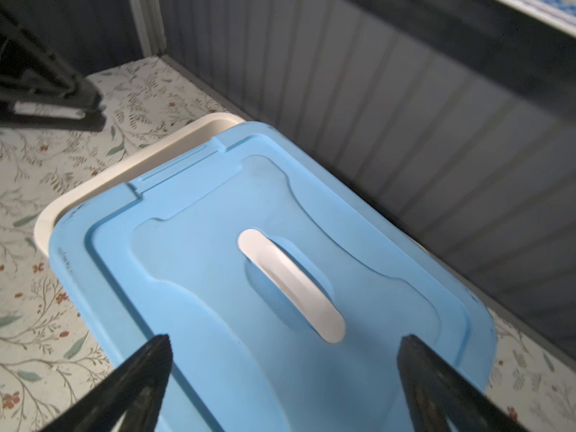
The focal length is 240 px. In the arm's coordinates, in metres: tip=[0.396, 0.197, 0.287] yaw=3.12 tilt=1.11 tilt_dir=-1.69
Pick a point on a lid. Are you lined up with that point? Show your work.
Lid: pixel (233, 252)
Going straight down, the gripper lands at: (257, 372)
Error right in the picture ≈ -0.027 m
Error up in the picture ≈ 0.082 m
Picture right, in the arm's axes = (cos(yaw), sin(yaw)) = (cos(3.12), sin(3.12)) = (-1.000, 0.022)
Picture up, in the arm's axes = (-sin(yaw), cos(yaw)) = (-0.022, -1.000)
Move = error right × picture right + error up × picture up = -0.027 × (-1.000, 0.022) + 0.082 × (-0.022, -1.000) = (0.025, -0.083) m
New position = tip + move = (0.396, 0.197) + (0.025, -0.083) = (0.421, 0.114) m
Length of the move = √(0.025² + (-0.083)²) = 0.087 m
Lined up (within 0.02 m)? 0.087 ≥ 0.02, so no
